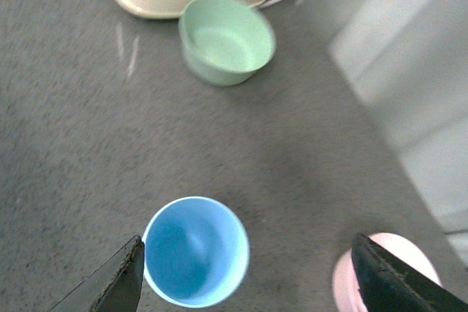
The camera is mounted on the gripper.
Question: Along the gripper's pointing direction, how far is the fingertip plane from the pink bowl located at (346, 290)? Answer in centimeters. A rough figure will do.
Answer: 14cm

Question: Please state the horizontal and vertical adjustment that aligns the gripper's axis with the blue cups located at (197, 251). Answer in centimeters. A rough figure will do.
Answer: Left 3cm, then down 15cm

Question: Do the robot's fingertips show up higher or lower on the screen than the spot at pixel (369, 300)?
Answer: Higher

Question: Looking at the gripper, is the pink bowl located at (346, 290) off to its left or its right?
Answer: Right

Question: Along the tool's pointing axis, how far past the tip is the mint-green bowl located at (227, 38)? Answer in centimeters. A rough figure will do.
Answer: 39cm

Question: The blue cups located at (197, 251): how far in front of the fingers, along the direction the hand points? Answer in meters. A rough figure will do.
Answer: 0.15m

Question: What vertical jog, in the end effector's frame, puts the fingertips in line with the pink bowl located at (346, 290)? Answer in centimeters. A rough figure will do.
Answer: Down 19cm

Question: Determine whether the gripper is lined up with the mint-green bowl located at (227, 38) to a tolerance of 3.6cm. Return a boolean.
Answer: True

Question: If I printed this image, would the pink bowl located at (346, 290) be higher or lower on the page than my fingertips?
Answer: Lower

